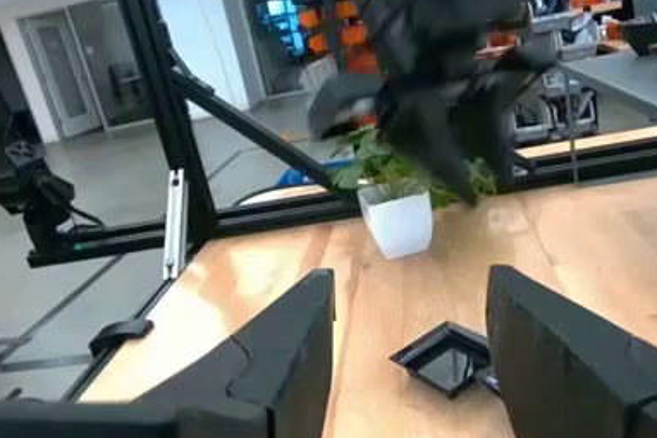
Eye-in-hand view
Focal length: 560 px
**Question:** Along the approach vector, what's the offset from the TCP to the square black mini plate at (446, 354)? Write numbers in words.
**Answer:** twenty-five centimetres

**Question:** The square black mini plate at (446, 354) - up or down from the gripper's centerline in the wrist image?
**Answer:** down

**Question:** Need the left-right offset of the square black mini plate at (446, 354) wrt the fingertips. Write numbers in words.
**Answer:** right by six centimetres

